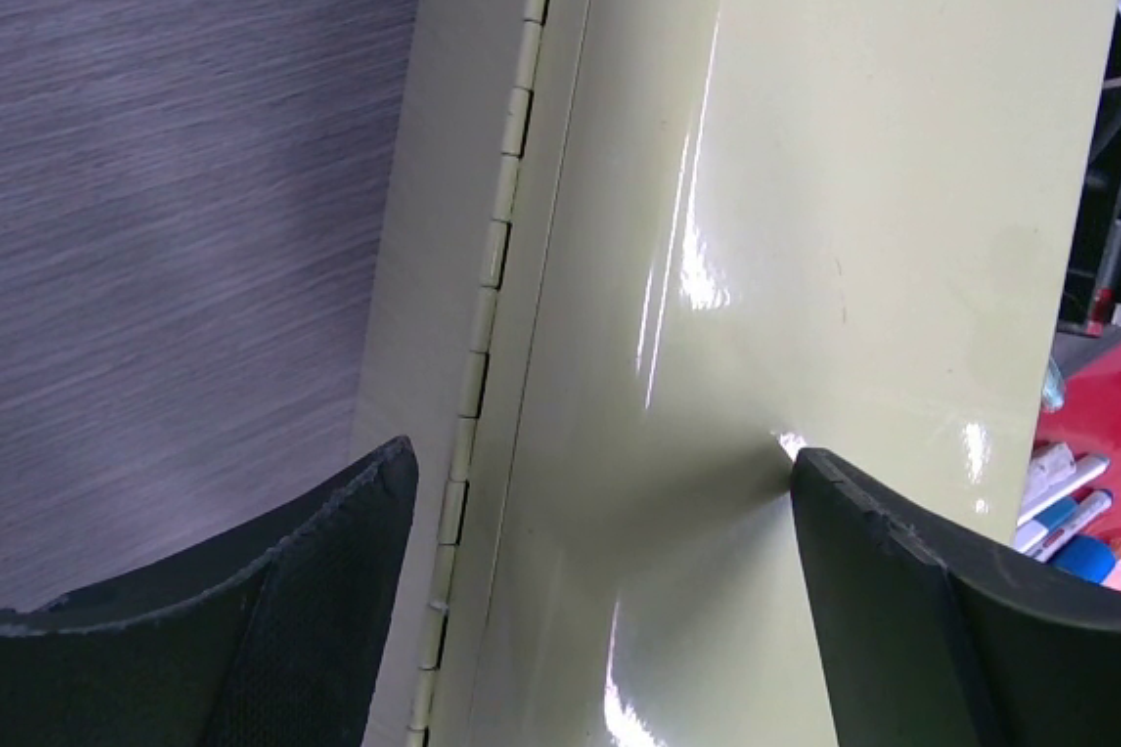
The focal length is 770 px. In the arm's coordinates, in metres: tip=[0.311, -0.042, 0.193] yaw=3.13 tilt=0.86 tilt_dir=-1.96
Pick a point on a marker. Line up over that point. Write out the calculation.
Marker: pixel (1092, 464)
Going straight down, the gripper lands at: (610, 454)
Offset right in the image ≈ 0.389 m
Offset up in the image ≈ -0.075 m
Image right, in the arm's axes = (cos(yaw), sin(yaw)) = (cos(3.13), sin(3.13)) = (-1.000, 0.012)
Image up, in the arm's axes = (-sin(yaw), cos(yaw)) = (-0.012, -1.000)
Move = offset right × image right + offset up × image up = 0.389 × (-1.000, 0.012) + (-0.075) × (-0.012, -1.000) = (-0.388, 0.080) m
Target = tip + move = (0.311, -0.042) + (-0.388, 0.080) = (-0.077, 0.038) m
Length of the move = √((-0.388)² + 0.080²) = 0.396 m
Lined up before the move (within 0.02 m)? 0.396 ≥ 0.02, so no
